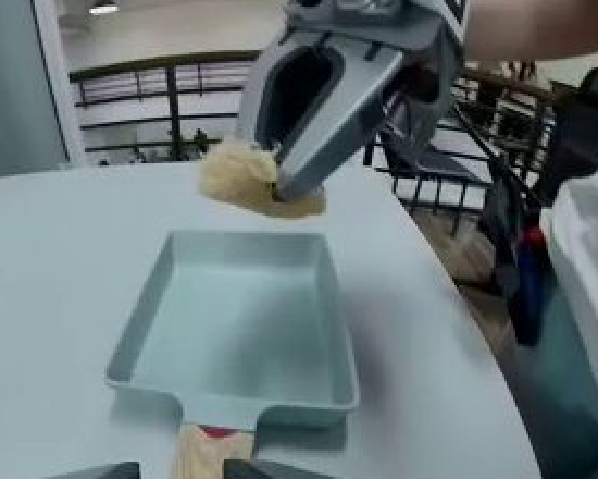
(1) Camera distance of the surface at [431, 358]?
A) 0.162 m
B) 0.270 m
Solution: B
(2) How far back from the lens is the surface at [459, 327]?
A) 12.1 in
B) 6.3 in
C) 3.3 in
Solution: A
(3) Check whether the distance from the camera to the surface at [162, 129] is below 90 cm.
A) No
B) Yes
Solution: A
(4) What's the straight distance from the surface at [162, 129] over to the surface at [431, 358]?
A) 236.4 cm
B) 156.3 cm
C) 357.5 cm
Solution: A
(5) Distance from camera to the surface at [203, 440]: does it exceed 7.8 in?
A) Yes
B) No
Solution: B
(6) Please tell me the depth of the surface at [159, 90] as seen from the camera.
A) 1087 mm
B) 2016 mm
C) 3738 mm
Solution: B
